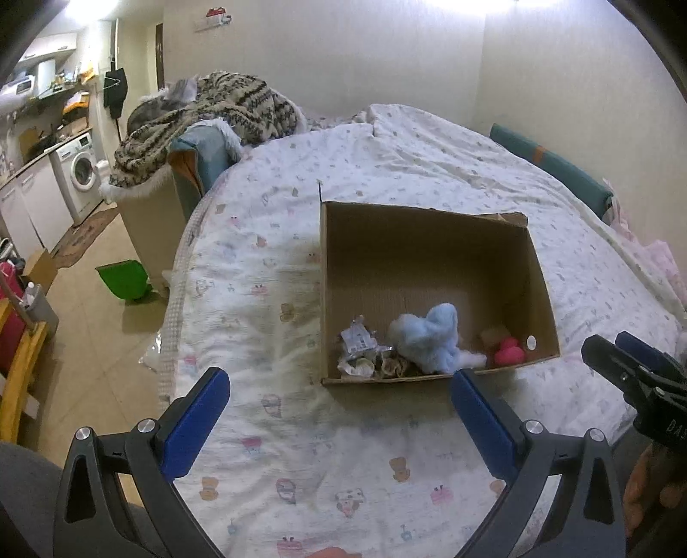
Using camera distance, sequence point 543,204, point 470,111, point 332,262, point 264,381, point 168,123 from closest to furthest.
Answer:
1. point 264,381
2. point 332,262
3. point 168,123
4. point 543,204
5. point 470,111

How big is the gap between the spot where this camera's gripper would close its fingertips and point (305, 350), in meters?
0.191

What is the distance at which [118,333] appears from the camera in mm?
826

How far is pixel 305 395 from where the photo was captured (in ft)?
0.869

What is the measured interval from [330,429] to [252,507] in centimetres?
11.9

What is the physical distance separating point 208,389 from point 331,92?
5.767 feet

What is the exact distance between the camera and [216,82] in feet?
2.300

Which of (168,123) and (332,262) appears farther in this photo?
(168,123)

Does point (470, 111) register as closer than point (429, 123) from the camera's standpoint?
No

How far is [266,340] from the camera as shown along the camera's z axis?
32.3cm

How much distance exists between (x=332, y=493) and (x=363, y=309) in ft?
0.726

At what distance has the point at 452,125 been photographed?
1.079 meters

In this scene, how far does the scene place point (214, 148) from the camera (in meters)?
0.473

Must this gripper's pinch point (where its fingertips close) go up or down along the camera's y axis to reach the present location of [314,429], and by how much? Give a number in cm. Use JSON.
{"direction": "down", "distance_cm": 10.4}

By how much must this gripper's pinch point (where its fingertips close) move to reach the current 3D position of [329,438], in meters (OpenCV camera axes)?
(-0.010, 0.112, 0.107)

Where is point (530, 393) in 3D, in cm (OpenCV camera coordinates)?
(25.3, 13.4, 26.4)

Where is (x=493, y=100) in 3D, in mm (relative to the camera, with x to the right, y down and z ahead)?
(1052, -1311, 1226)

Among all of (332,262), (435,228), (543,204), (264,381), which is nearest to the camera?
(264,381)

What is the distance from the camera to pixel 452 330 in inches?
9.53

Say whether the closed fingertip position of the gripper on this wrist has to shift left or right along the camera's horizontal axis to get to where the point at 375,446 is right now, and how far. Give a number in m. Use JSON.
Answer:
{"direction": "right", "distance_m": 0.037}

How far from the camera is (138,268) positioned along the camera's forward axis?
81.6 cm

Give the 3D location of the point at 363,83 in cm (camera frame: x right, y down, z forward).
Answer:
(14.4, -130.8, 127.4)

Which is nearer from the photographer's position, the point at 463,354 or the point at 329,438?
the point at 329,438

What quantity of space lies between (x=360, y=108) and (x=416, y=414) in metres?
1.737

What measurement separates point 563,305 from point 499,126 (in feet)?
4.554

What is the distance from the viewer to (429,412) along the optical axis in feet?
0.872

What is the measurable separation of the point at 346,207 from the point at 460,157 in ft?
3.411
